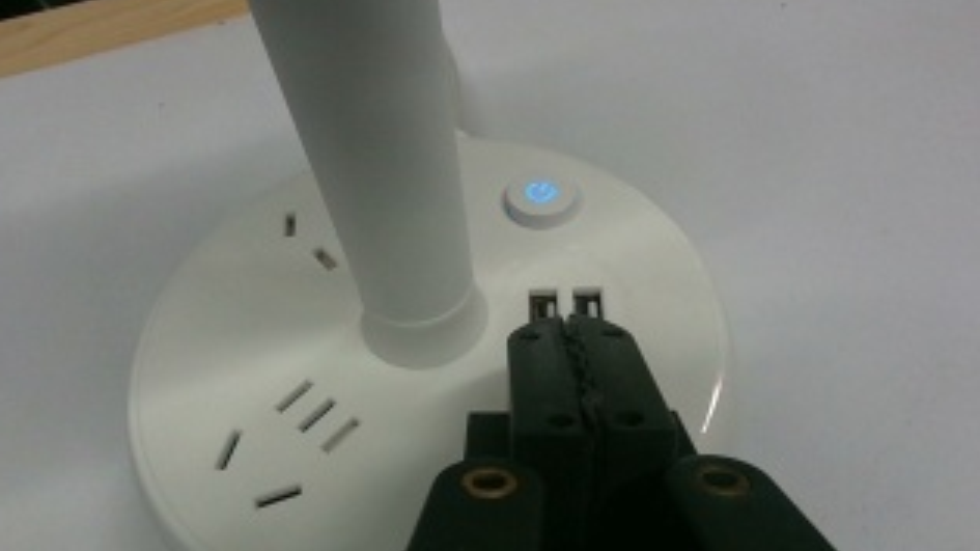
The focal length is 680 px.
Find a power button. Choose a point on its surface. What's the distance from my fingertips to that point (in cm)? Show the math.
Where the fingertips would meet: at (558, 397), depth ≈ 11.4 cm
Power button: at (539, 194), depth ≈ 14.6 cm
Forward = object depth - fingertip depth = 14.6 - 11.4 = 3.2 cm
Right of the fingertips ≈ -0.1 cm
Down from the fingertips ≈ -4.2 cm
Straight-line distance = sqrt(forward^2 + right^2 + down^2) = sqrt(3.2^2 + (-0.1)^2 + (-4.2)^2) = 5.3 cm
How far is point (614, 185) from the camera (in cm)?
15.1
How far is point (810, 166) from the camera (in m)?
0.195
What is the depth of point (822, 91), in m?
0.215
